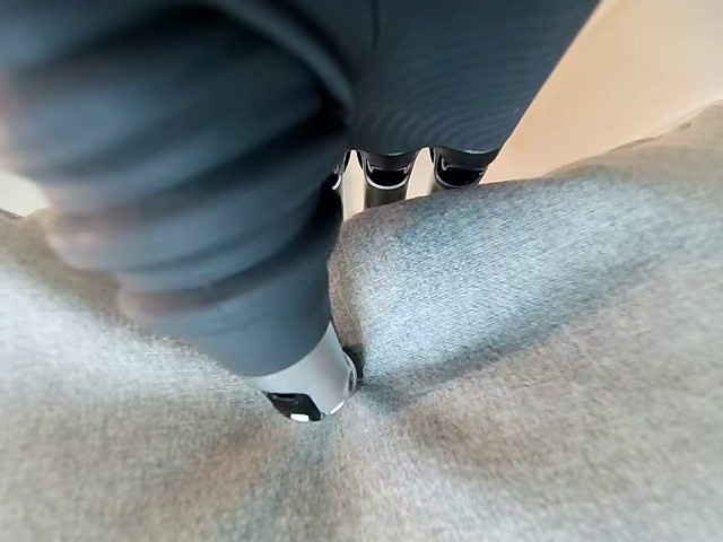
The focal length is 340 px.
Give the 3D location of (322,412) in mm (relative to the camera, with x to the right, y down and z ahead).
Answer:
(-9, 36, 98)

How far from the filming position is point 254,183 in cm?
5.0

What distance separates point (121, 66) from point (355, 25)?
31 mm

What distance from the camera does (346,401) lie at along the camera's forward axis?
10.1 cm

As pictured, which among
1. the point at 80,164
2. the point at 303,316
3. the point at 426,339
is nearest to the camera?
the point at 80,164

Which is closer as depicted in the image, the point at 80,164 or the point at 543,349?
the point at 80,164

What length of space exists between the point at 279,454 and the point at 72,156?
0.289ft

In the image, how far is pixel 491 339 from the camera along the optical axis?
0.312 feet

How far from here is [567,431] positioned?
3.51 inches

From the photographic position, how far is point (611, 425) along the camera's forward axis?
89 millimetres

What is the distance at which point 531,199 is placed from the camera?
0.334 ft

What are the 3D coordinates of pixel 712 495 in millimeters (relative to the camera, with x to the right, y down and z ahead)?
(83, 49, 76)

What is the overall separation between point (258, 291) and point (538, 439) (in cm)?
8.1

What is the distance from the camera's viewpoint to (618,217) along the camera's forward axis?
0.108m

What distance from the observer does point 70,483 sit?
93 millimetres

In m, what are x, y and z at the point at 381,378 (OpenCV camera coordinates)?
(0.008, 0.028, 0.101)

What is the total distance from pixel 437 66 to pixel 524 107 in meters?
0.032

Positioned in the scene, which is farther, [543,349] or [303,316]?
[543,349]

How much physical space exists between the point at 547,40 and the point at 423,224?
4.9cm

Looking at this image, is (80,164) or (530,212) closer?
(80,164)

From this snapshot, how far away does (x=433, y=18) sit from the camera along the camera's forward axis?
54mm

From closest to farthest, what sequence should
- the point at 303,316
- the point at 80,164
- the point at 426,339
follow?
the point at 80,164, the point at 303,316, the point at 426,339
